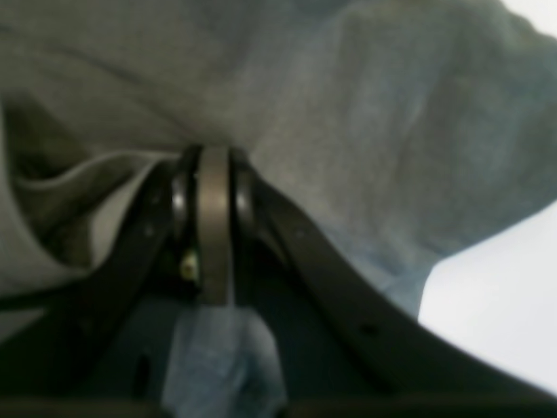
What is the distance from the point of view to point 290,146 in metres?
0.125

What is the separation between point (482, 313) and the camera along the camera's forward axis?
0.558 feet

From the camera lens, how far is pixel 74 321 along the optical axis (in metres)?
0.055

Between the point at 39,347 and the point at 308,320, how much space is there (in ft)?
0.147

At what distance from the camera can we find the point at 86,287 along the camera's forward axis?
62mm

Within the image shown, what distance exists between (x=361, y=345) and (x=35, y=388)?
0.145 feet

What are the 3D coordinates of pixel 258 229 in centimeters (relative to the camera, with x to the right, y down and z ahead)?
(-0.5, 0.5, 8.7)

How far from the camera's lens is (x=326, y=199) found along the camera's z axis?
0.418ft

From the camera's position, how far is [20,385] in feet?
0.140

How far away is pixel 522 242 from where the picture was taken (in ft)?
0.526

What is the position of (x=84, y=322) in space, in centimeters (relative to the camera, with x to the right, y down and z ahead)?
(-3.0, 1.8, 5.5)

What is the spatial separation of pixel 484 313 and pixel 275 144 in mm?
117

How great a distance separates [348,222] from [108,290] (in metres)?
0.086

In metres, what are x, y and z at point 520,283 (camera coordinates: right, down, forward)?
(0.096, 0.030, 0.169)

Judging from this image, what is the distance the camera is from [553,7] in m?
0.132

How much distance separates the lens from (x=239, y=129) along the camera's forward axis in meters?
0.122
